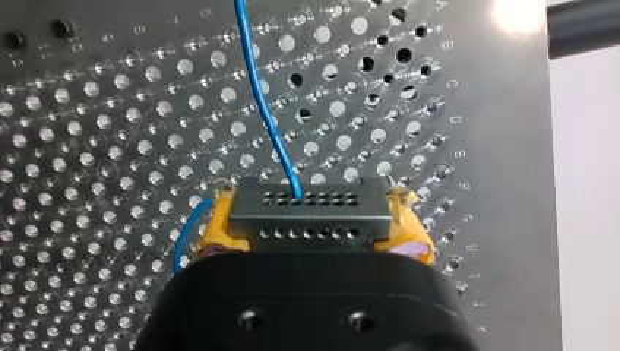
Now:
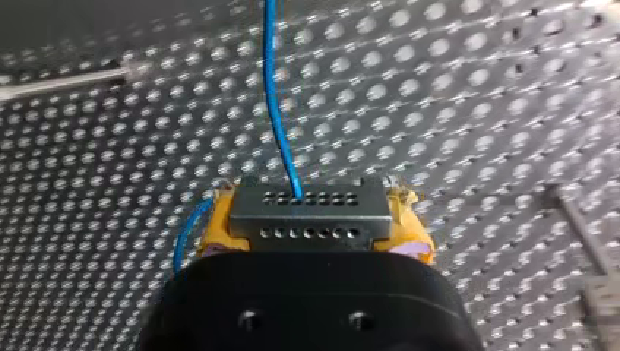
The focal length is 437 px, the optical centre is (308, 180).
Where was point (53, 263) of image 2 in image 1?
out of view
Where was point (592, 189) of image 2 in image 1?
hidden
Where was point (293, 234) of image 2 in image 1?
moved
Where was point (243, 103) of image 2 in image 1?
[10, 167]
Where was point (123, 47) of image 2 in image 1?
out of view
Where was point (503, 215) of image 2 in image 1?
hidden
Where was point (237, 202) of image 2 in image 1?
on the gripper
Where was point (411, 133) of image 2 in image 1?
[186, 186]
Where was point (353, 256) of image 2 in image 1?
on the gripper
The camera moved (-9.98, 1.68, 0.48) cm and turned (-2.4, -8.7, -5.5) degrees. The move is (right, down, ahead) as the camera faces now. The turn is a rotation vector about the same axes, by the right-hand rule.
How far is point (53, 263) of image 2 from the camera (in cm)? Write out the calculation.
In image 1: out of view, so can't triangulate
Depth by eye ≈ 41.6 cm
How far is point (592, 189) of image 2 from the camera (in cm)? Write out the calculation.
In image 1: hidden, so can't triangulate
Depth by eye ≈ 26.3 cm
